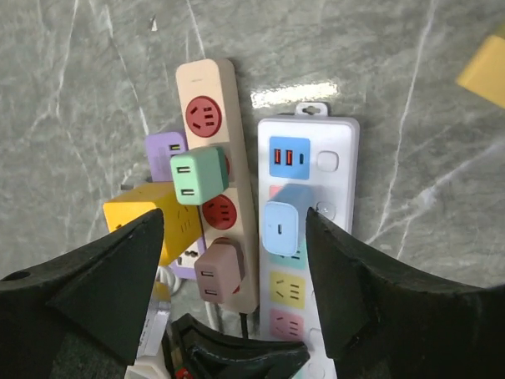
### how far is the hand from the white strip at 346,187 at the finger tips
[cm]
About 13.3cm.

